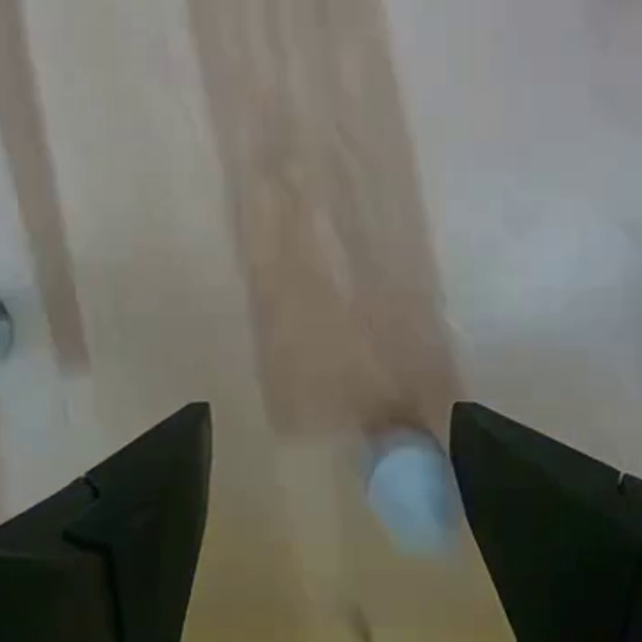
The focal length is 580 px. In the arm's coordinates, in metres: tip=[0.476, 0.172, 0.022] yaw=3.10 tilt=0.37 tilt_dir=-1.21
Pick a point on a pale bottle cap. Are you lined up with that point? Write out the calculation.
Pale bottle cap: at (409, 485)
Going straight down, the gripper lands at: (339, 400)
Gap right in the image ≈ 0.015 m
Gap up in the image ≈ -0.014 m
Image right, in the arm's axes = (cos(yaw), sin(yaw)) = (cos(3.10), sin(3.10)) = (-0.999, 0.042)
Image up, in the arm's axes = (-sin(yaw), cos(yaw)) = (-0.042, -0.999)
Move = gap right · image right + gap up · image up = 0.015 · (-0.999, 0.042) + (-0.014) · (-0.042, -0.999) = (-0.014, 0.015) m
Goal = tip + move = (0.476, 0.172) + (-0.014, 0.015) = (0.462, 0.187) m
Length of the move = √((-0.014)² + 0.015²) = 0.021 m
Lined up (within 0.02 m)? 0.021 ≥ 0.02, so no
